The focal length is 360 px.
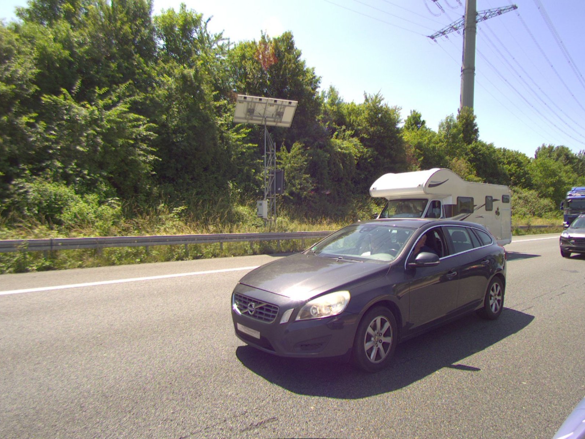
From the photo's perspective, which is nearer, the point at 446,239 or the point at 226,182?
the point at 446,239

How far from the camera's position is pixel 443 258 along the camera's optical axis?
14.4 feet

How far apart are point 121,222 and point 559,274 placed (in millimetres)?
12924

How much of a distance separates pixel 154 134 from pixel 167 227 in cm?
502

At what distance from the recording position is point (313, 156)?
75.0 feet

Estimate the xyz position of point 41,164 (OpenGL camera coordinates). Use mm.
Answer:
(-9352, 1996, -13880)

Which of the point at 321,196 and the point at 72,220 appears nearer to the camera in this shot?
the point at 72,220

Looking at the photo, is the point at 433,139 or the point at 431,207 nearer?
the point at 431,207

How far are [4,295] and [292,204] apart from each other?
1544 cm

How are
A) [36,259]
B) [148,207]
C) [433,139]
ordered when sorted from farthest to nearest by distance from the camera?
1. [433,139]
2. [148,207]
3. [36,259]

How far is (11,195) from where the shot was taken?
12282 mm

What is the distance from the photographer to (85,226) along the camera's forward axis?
12.2m

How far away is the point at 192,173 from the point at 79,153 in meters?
5.86

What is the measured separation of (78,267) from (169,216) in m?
5.57

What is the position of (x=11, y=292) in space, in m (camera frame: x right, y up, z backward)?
(-5.21, -1.30, -6.95)

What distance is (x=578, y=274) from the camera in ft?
30.3

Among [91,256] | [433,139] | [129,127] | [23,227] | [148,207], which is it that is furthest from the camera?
[433,139]

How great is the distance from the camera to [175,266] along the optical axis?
10466mm

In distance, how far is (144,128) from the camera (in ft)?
55.6

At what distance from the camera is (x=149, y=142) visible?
17.2 m

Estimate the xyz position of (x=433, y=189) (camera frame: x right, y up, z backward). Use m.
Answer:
(4.51, 0.93, -11.47)

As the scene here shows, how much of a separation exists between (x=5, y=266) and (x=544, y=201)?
55128 millimetres

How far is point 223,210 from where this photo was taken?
57.4 feet
